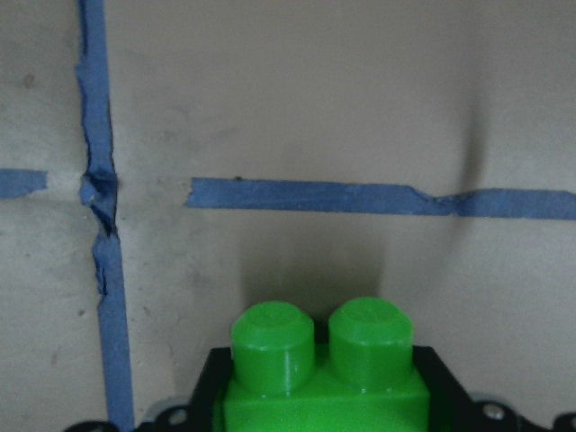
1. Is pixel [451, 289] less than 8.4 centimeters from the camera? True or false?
False.
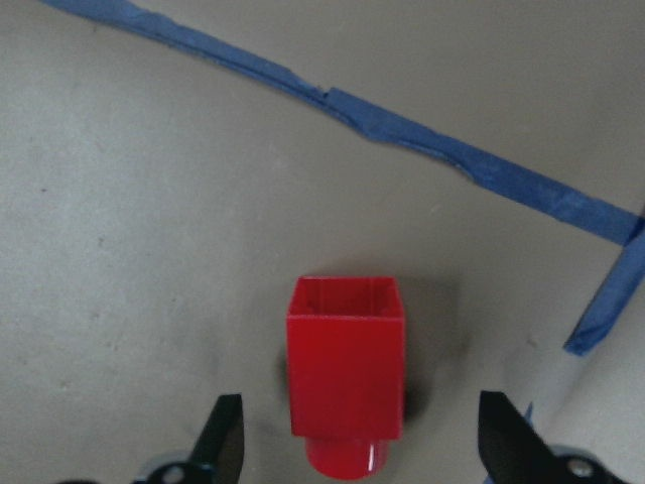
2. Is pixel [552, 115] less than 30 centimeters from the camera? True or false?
True.
